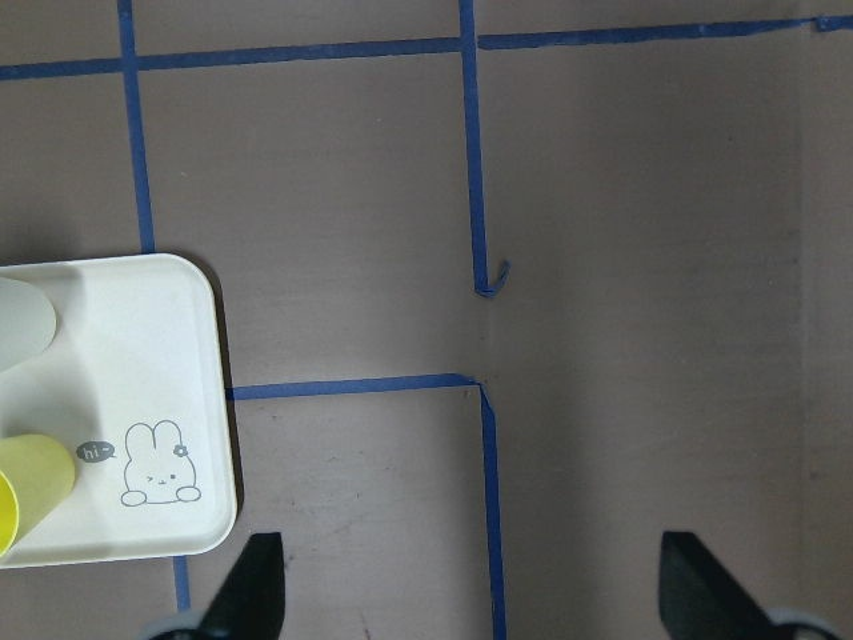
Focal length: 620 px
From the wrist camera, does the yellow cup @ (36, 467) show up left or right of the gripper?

left

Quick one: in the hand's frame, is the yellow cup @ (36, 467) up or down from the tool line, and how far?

2.7 inches down

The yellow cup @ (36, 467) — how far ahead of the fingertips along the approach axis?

about 9.6 inches

